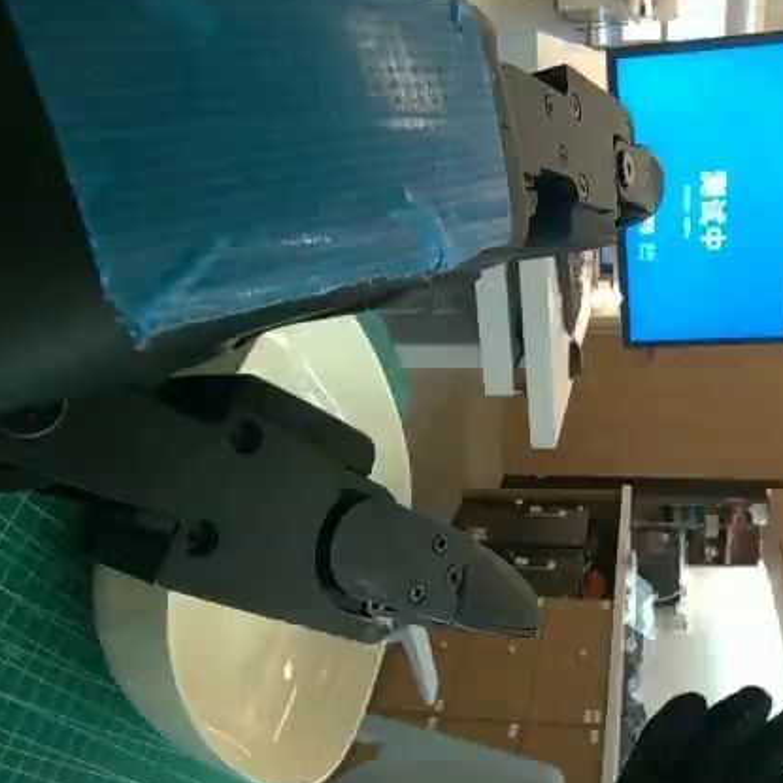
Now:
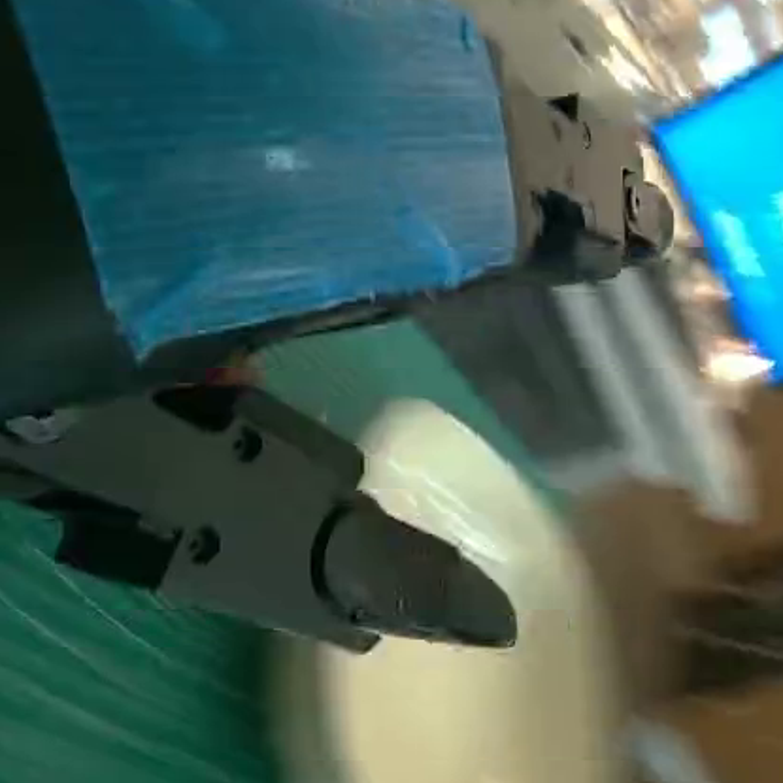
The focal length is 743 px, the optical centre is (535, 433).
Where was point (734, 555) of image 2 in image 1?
[538, 476]
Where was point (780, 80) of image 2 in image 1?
[744, 60]
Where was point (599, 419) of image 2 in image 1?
[460, 316]
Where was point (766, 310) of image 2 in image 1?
[651, 273]
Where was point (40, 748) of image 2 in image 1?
out of view
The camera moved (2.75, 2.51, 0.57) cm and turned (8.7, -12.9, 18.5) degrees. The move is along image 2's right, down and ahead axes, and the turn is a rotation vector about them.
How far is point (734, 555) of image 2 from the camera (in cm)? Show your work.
In image 1: (538, 476)
Lens distortion: small
Without the rotation = (538, 476) rotated by (-8.7, 12.9, -18.5) degrees = (741, 561)
Shift in x = 741 - 734 = 7 px, too small to triangulate
Depth: about 358.4 cm
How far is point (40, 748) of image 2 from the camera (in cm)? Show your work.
In image 1: out of view, so can't triangulate
Depth: about 21.0 cm
